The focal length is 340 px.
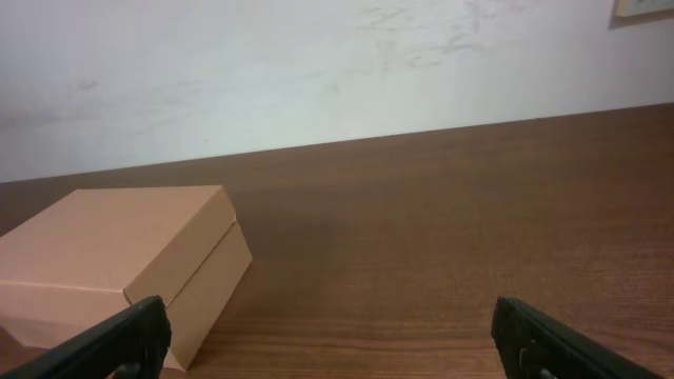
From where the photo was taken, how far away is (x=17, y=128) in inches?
27.27

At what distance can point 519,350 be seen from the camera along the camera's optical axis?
3.25 inches

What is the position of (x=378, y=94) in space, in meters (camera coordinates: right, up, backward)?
(0.076, 0.161, -0.584)

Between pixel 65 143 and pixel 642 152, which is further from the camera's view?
pixel 65 143

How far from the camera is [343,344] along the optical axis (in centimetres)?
27.5

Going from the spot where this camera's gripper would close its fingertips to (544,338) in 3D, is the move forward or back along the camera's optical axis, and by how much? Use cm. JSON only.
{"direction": "back", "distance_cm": 2.2}

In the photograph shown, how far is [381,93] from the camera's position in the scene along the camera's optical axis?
0.583 meters

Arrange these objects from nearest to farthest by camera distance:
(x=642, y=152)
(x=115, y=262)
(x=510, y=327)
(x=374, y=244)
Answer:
(x=510, y=327), (x=115, y=262), (x=374, y=244), (x=642, y=152)

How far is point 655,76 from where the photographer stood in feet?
1.728

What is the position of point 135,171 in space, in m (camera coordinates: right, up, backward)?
(-0.399, 0.035, -0.682)

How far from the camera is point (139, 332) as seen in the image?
0.080 metres

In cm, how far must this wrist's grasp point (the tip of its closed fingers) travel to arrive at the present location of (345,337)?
20.5

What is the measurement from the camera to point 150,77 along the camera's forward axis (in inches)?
23.89

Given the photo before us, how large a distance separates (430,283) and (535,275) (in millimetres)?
92

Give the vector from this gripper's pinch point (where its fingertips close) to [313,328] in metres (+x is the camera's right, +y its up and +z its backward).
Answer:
(-0.017, -0.086, -0.197)

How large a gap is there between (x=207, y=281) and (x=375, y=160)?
31.9 cm

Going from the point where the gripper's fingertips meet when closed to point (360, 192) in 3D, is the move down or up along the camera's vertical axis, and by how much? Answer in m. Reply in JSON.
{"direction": "up", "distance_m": 0.030}

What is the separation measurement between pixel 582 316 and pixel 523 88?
41.2 cm

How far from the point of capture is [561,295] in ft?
0.914

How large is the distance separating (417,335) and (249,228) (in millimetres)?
249

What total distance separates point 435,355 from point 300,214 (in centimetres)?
24.3

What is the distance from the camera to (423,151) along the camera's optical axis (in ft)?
1.771

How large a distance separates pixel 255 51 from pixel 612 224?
1.759ft

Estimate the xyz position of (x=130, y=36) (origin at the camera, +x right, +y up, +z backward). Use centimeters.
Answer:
(-34.4, 25.7, -57.2)

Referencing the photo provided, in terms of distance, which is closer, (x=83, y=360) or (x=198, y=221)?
(x=83, y=360)

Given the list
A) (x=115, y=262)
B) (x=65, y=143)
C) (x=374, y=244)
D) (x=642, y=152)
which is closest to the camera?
(x=115, y=262)
